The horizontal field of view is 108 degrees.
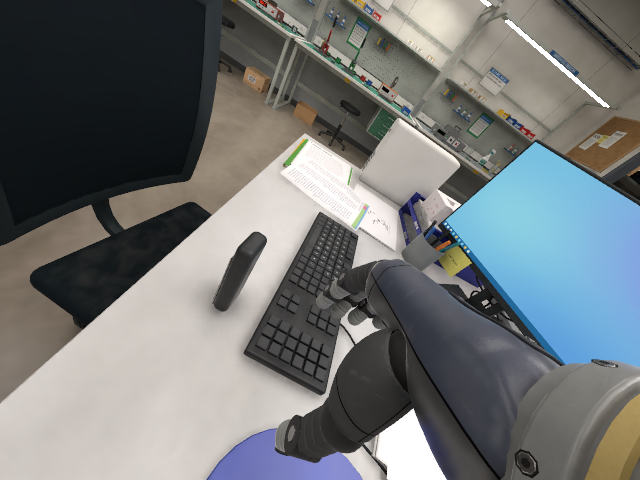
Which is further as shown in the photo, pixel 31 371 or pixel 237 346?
pixel 31 371

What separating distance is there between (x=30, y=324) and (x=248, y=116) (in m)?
2.602

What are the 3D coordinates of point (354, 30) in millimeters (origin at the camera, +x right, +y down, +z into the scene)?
(467, -2837, 3164)

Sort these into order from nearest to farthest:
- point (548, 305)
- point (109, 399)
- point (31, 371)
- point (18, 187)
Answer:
point (109, 399) < point (18, 187) < point (548, 305) < point (31, 371)

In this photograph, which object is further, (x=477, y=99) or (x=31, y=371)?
(x=477, y=99)

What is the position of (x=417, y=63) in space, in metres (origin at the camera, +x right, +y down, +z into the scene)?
(1.350, -2.444, 3.234)

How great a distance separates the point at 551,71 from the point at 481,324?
4.729 meters

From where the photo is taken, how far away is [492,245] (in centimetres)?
63.5

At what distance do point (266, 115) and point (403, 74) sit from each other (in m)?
2.053

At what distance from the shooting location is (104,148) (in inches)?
20.18

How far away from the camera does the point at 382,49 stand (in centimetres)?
318.2

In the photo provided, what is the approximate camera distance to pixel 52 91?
14.85 inches

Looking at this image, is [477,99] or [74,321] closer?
[74,321]

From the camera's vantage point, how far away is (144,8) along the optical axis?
1.395ft

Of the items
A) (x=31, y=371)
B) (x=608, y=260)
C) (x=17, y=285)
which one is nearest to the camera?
(x=608, y=260)

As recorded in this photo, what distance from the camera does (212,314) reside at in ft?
1.164

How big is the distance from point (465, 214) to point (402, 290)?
0.730 meters

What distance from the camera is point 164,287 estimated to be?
1.138 feet

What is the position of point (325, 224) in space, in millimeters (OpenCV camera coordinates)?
(15, -42, 627)

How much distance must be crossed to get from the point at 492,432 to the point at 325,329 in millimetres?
382

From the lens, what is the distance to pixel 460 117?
349.5 centimetres

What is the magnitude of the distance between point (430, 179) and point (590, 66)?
13.277 feet

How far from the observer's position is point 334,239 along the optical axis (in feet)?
2.005
